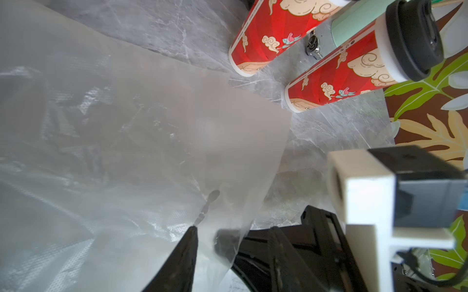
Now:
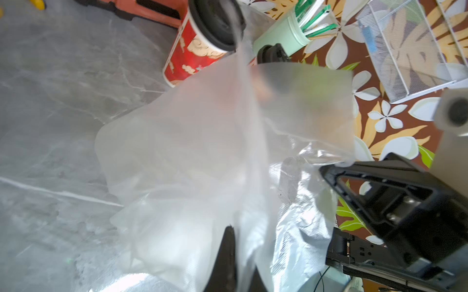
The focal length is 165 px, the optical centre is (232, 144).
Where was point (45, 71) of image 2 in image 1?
[104, 46]
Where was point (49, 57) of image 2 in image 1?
[110, 30]
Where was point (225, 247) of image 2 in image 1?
on the gripper
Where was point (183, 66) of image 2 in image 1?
[264, 38]
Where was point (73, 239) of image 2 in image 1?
[118, 258]
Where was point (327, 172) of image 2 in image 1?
moved
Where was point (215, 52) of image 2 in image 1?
[328, 5]
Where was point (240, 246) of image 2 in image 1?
moved
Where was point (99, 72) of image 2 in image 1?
[160, 51]
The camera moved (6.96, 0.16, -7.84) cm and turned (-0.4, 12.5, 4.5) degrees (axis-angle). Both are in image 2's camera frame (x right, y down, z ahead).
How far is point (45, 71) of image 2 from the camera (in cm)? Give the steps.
Same point in image 1: (104, 46)
Lens distortion: small, but non-square pixels can throw off triangulation
Estimated depth ≈ 23.3 cm
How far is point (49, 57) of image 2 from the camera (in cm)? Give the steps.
Same point in image 1: (110, 30)
Lens distortion: small, but non-square pixels can throw off triangulation
Estimated depth ≈ 23.8 cm
